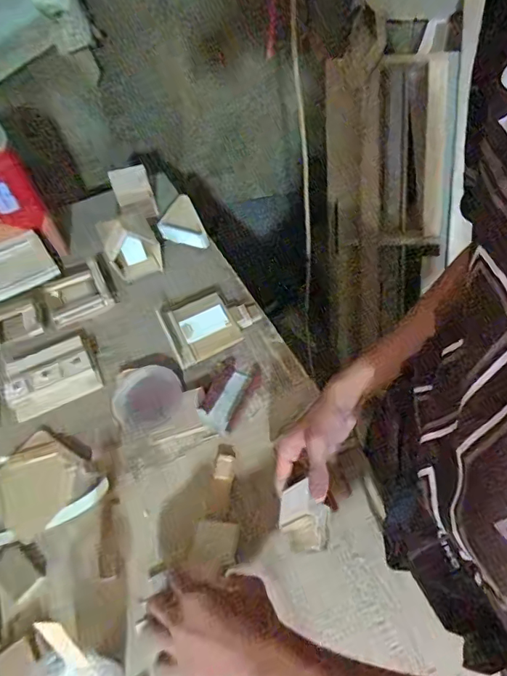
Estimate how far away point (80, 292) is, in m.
0.740
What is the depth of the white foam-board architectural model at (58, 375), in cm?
66.6
